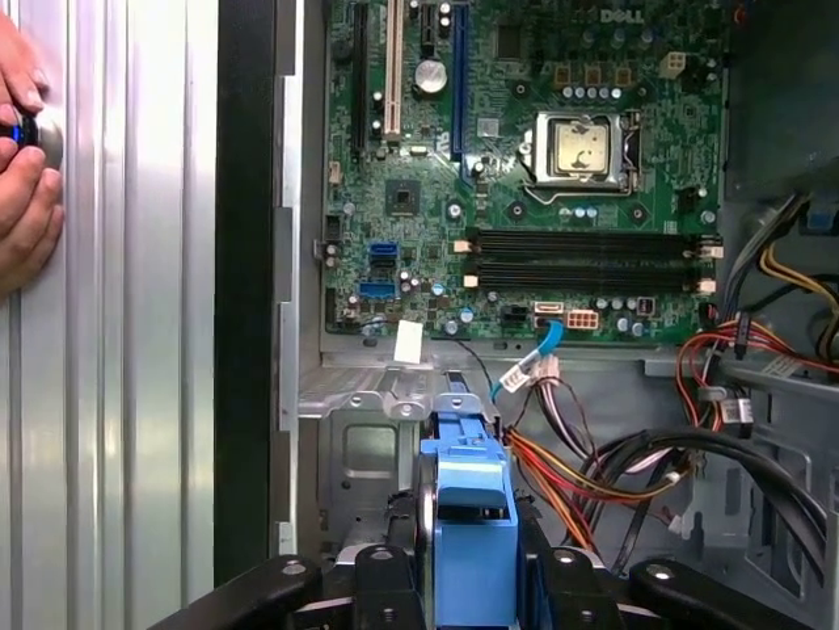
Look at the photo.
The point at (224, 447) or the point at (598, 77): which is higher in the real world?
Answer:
point at (224, 447)
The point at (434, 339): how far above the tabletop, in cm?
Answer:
1.6
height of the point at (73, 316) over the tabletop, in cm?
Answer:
0.0
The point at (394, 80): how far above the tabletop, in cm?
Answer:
3.1
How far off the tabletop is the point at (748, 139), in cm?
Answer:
3.5
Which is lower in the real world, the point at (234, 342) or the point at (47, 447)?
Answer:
point at (47, 447)
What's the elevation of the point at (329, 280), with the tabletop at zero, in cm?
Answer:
2.0
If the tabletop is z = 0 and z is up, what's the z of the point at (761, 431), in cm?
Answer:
7.3
